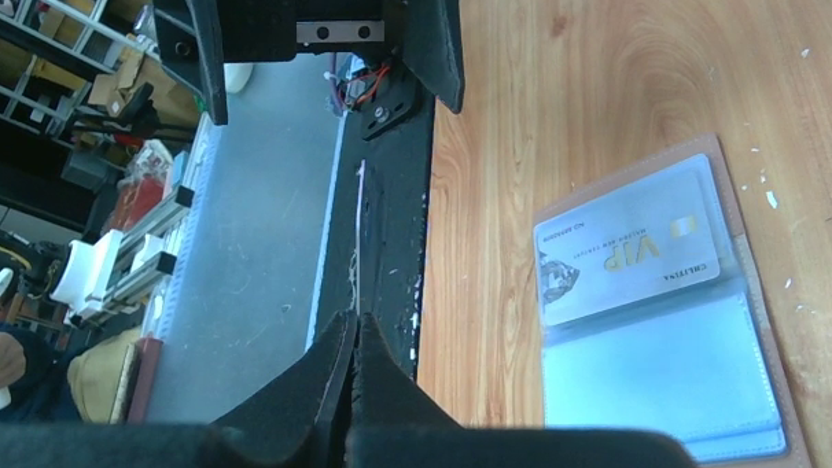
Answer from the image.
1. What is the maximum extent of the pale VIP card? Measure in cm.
about 8.5 centimeters
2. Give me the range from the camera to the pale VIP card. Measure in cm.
about 27.9 centimeters
